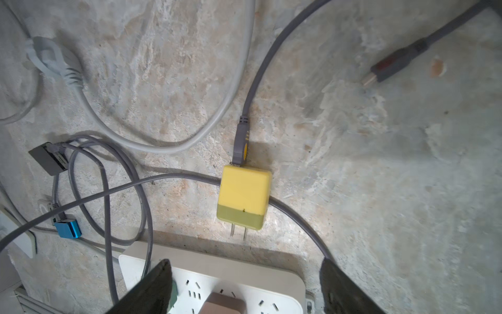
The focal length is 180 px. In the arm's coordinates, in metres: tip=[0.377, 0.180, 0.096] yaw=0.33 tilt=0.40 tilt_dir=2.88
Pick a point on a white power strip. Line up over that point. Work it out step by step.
White power strip: at (271, 289)
Spot straight below the gripper: (265, 217)
Gap right in the image ≈ 0.005 m
Gap up in the image ≈ -0.074 m
Image right, in the arm's axes = (cos(yaw), sin(yaw)) = (cos(0.33), sin(0.33)) = (0.946, 0.324)
Image up, in the arm's axes = (-sin(yaw), cos(yaw)) = (-0.324, 0.946)
Move = gap right × image right + gap up × image up = 0.005 × (0.946, 0.324) + (-0.074) × (-0.324, 0.946) = (0.029, -0.068) m
Target = tip + move = (0.377, 0.180) + (0.029, -0.068) = (0.406, 0.112) m
Distance to move = √(0.029² + (-0.068)²) = 0.074 m
Lined up before moving (within 0.02 m)? 0.074 ≥ 0.02, so no
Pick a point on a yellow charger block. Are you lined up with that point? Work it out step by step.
Yellow charger block: at (244, 188)
Spot straight below the gripper: (265, 217)
Gap right in the image ≈ -0.019 m
Gap up in the image ≈ 0.021 m
Image right, in the arm's axes = (cos(yaw), sin(yaw)) = (cos(0.33), sin(0.33)) = (0.946, 0.324)
Image up, in the arm's axes = (-sin(yaw), cos(yaw)) = (-0.324, 0.946)
Move = gap right × image right + gap up × image up = -0.019 × (0.946, 0.324) + 0.021 × (-0.324, 0.946) = (-0.025, 0.014) m
Target = tip + move = (0.377, 0.180) + (-0.025, 0.014) = (0.352, 0.194) m
Distance to move = √((-0.025)² + 0.014²) = 0.029 m
Lined up (within 0.02 m)? 0.029 ≥ 0.02, so no
